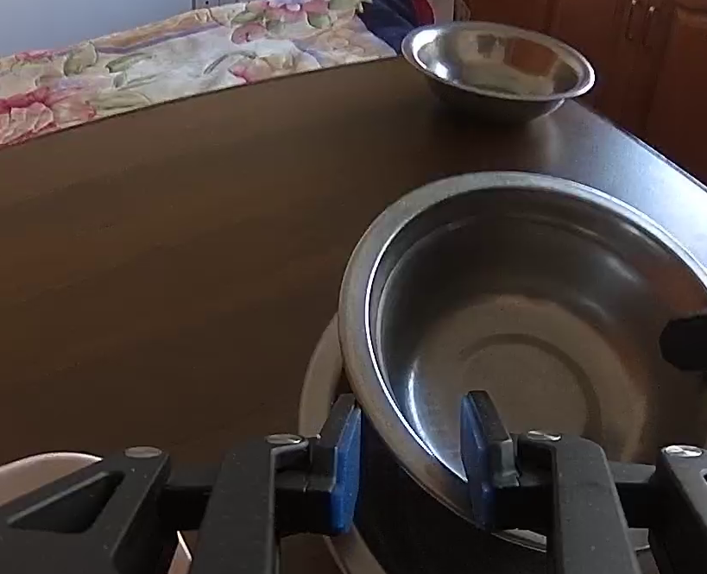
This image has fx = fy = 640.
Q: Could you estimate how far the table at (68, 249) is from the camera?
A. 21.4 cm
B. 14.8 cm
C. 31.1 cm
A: C
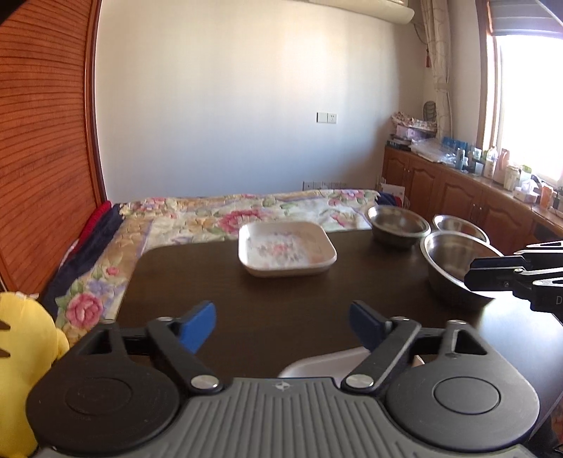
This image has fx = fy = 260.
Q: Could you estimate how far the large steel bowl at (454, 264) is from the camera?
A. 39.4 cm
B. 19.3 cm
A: A
